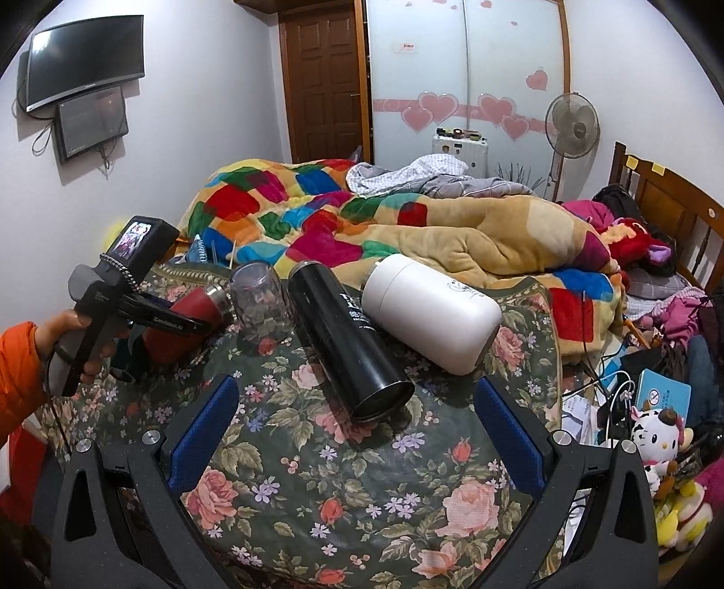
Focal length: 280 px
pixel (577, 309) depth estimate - 16.4 in.
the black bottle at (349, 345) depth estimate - 9.5 in.
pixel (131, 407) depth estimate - 10.0 in.
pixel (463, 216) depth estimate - 24.4 in.
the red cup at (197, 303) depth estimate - 12.3 in.
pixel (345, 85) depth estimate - 80.9 in.
